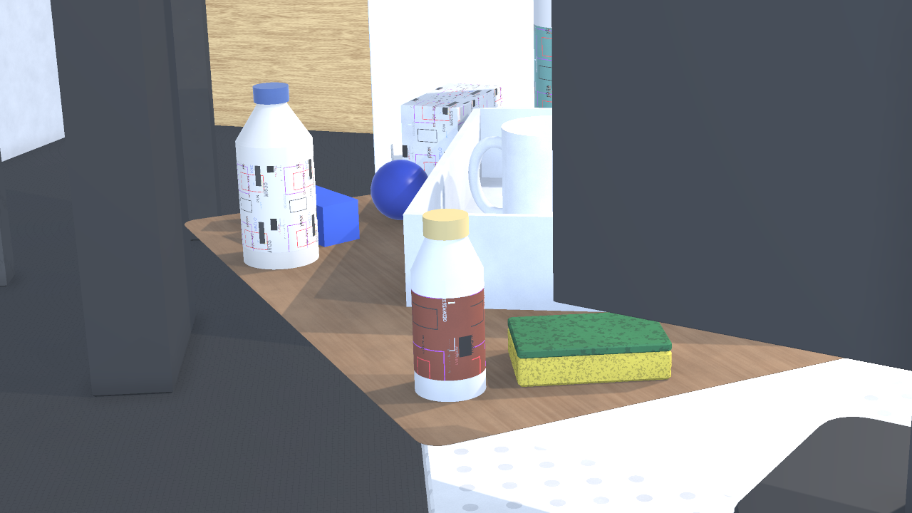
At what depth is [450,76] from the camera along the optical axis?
8.624 ft

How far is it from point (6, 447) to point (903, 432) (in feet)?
6.049

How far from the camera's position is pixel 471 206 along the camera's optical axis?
55.95 inches

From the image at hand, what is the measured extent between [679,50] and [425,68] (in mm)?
1821

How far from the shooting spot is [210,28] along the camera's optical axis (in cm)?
466.0

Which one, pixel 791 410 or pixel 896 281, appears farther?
pixel 791 410

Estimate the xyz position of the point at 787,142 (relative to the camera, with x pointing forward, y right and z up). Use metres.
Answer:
(0.799, 0.179, 0.062)

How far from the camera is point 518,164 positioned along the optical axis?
1222 mm

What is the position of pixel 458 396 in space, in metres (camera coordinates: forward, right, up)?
(0.974, 0.002, -0.092)

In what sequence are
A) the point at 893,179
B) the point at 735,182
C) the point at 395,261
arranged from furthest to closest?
the point at 395,261 > the point at 735,182 > the point at 893,179

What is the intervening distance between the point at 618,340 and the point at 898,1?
0.334 metres

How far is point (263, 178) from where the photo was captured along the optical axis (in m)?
1.233

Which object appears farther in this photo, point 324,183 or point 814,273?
point 324,183

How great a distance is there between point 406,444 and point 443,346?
1449 millimetres

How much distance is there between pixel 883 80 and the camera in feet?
2.495

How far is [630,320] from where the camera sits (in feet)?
3.400

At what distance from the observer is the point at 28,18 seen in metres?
4.416

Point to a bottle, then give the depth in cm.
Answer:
(448,311), 95.5 cm
